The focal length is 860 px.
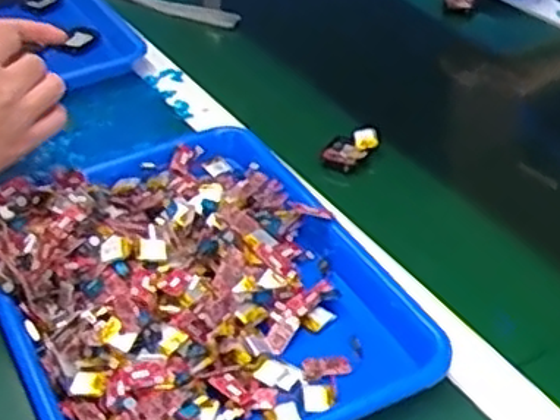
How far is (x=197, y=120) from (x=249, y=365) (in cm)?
32.5

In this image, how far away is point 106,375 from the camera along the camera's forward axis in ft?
1.72

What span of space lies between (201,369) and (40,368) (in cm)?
10.1

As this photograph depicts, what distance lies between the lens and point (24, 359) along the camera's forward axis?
0.55 metres

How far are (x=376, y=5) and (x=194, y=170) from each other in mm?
474

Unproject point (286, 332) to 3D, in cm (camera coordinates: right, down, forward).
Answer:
(0.4, 8.3, 57.6)

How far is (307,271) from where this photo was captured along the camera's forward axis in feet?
2.05

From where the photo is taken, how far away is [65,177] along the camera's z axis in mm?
659

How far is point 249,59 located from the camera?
1.17m

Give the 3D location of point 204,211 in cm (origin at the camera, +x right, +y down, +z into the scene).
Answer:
(-5.7, 0.1, 64.8)

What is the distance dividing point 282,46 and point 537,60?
1.142 feet

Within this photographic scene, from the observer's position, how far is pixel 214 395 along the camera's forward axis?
52.6 cm

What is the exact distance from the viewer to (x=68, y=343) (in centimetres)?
54.0

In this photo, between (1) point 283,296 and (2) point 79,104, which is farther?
(2) point 79,104

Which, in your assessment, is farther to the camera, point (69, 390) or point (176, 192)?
point (176, 192)

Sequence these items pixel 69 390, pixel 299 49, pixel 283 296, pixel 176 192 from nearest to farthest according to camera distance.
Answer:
pixel 69 390 → pixel 283 296 → pixel 176 192 → pixel 299 49

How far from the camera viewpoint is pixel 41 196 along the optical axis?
25.96 inches

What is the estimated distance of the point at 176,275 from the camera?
0.59 m

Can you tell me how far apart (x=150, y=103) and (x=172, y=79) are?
0.04 m

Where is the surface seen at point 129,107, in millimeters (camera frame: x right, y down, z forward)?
(-145, -99, 837)

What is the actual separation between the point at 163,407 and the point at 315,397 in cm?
9.5

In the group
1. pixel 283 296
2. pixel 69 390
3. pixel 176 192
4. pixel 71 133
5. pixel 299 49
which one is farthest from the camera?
pixel 299 49
